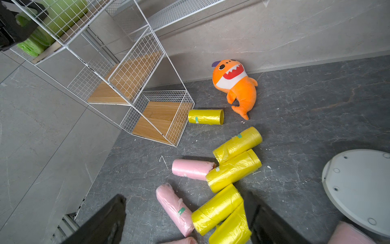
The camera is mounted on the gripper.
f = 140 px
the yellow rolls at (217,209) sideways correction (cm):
right: 7.0
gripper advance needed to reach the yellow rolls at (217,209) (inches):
5.7
